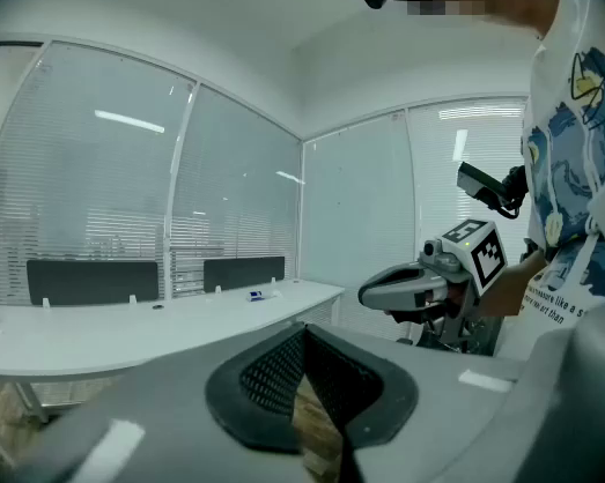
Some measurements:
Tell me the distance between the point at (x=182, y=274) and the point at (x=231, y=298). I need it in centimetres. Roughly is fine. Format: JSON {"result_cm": 36}
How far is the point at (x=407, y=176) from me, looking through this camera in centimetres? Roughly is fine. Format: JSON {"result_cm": 118}
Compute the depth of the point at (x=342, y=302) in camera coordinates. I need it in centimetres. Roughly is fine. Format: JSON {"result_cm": 148}
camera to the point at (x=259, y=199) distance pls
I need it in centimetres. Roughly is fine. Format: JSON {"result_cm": 147}
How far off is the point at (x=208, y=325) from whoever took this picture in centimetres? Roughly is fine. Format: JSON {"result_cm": 70}
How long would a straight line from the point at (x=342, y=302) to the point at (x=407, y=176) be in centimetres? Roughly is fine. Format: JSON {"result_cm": 117}
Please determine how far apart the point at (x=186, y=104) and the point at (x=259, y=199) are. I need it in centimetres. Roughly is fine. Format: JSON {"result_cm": 94}
